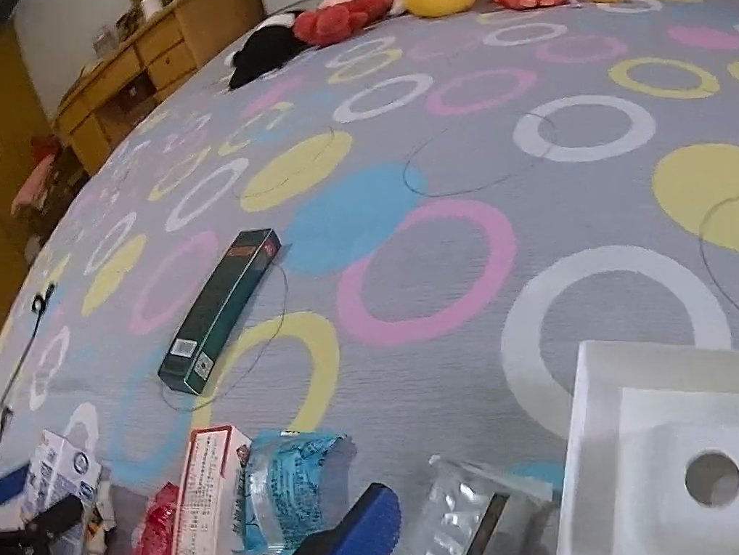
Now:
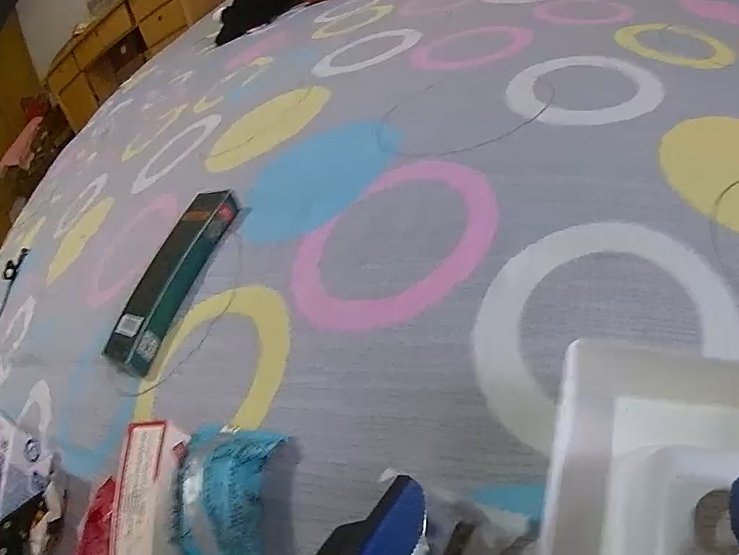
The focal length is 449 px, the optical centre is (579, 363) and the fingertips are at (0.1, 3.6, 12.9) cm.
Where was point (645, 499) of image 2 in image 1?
[650, 470]
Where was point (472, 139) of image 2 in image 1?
[487, 178]
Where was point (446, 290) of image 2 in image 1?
[475, 308]
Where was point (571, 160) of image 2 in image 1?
[576, 193]
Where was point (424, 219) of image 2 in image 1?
[451, 249]
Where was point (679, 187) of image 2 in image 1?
[671, 211]
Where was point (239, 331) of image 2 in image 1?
[291, 350]
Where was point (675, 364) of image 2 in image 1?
[670, 358]
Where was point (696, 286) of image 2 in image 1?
[688, 294]
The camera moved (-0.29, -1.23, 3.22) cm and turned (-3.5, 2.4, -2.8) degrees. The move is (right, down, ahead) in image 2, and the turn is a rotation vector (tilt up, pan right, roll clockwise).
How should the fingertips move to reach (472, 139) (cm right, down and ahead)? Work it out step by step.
Match in image 1: (487, 178)
Lens distortion: too large to triangulate
Depth ≈ 22.6 cm
Right of the camera ≈ -6.0 cm
Down from the camera ≈ -12.7 cm
From the fingertips = (right, down, depth) - fingertips = (-6.0, -12.7, 22.6) - (0.1, 3.6, 12.9) = (-6.1, -16.3, 9.7) cm
Between the fingers? no
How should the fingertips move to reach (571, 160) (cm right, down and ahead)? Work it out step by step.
Match in image 1: (576, 193)
Lens distortion: too large to triangulate
Depth ≈ 21.8 cm
Right of the camera ≈ -0.4 cm
Down from the camera ≈ -10.6 cm
From the fingertips = (right, down, depth) - fingertips = (-0.4, -10.6, 21.8) - (0.1, 3.6, 12.9) = (-0.5, -14.2, 8.9) cm
Between the fingers? no
